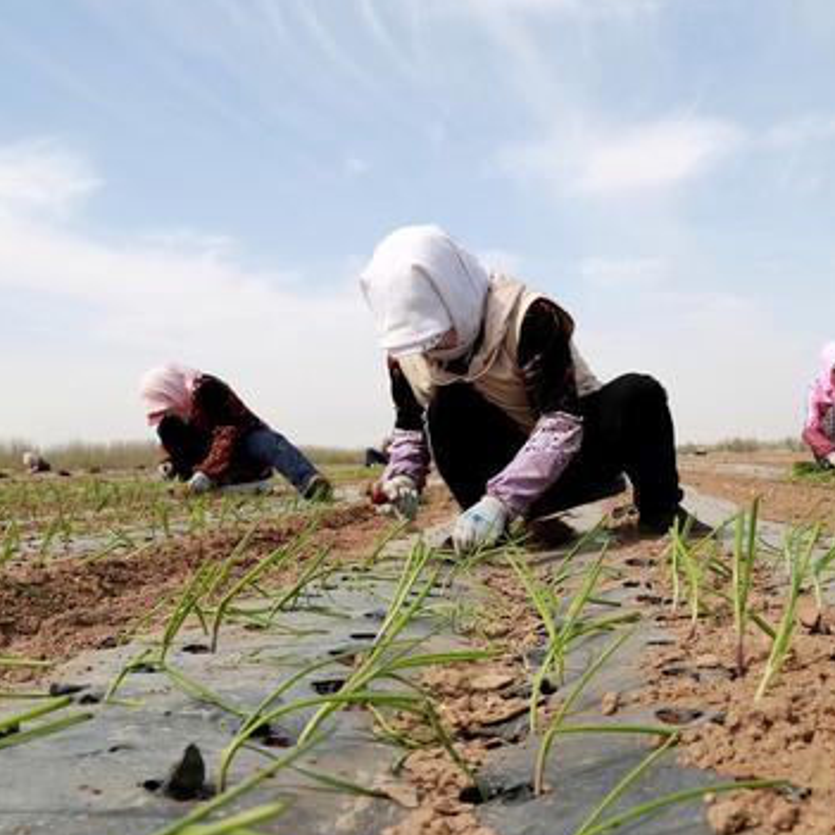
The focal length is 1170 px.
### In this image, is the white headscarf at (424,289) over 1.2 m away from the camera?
Yes

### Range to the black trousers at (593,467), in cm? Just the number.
284.3

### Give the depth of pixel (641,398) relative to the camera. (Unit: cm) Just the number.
276.3

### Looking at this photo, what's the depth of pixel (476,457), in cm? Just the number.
297.8

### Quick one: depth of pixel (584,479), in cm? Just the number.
285.4

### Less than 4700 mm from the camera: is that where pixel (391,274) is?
Yes

